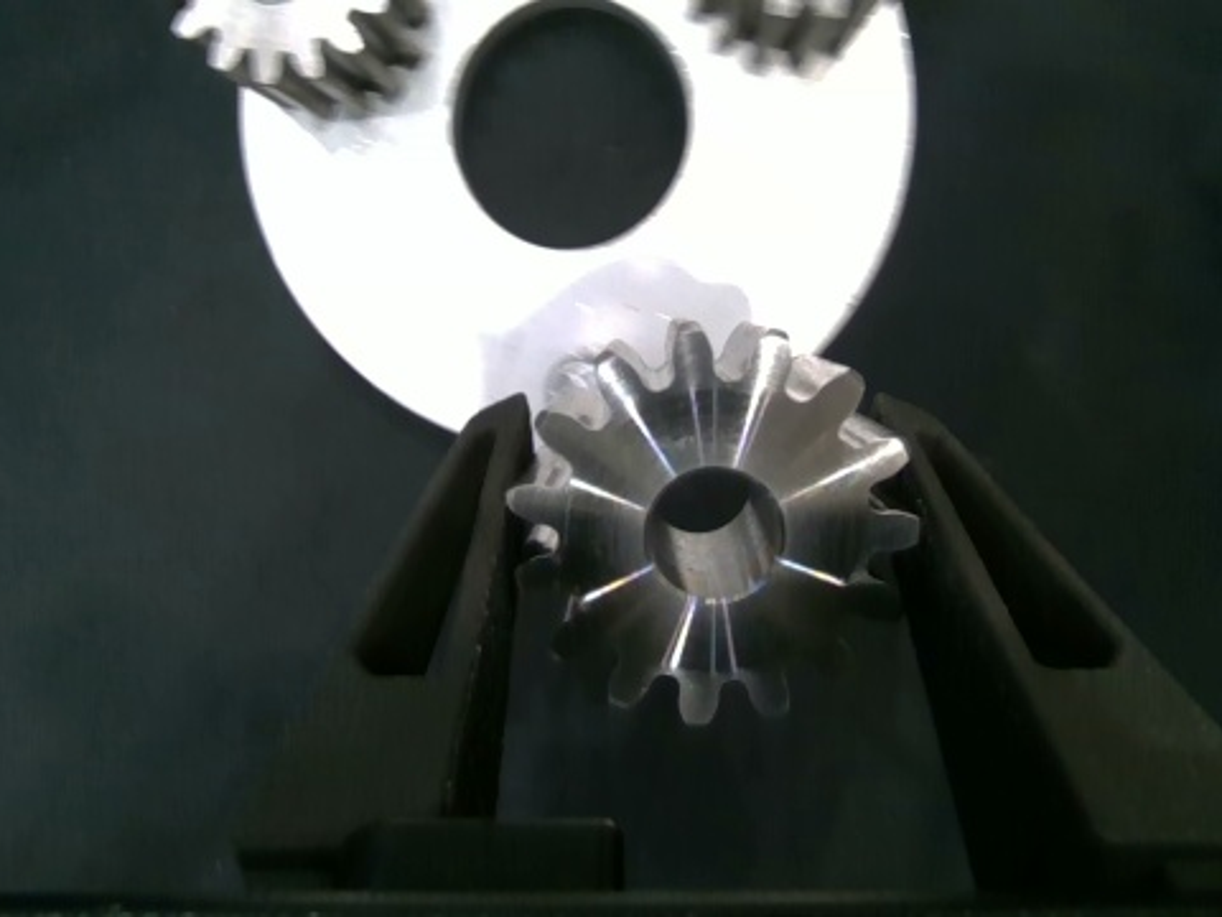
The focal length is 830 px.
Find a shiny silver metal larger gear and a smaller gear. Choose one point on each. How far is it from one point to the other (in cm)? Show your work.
Shiny silver metal larger gear: at (716, 462), depth ≈ 9.6 cm
Smaller gear: at (319, 52), depth ≈ 14.4 cm
Gap across the image ≈ 9.6 cm
Depth gap = 14.4 - 9.6 = 4.8 cm
Straight-line distance = √(gap across the image² + depth gap²) = √(9.6² + 4.8²) = 10.7 cm
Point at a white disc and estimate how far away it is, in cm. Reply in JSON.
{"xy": [449, 306], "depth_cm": 17.4}
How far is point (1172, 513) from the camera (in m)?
0.181
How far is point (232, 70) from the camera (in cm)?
14.5
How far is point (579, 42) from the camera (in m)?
0.170
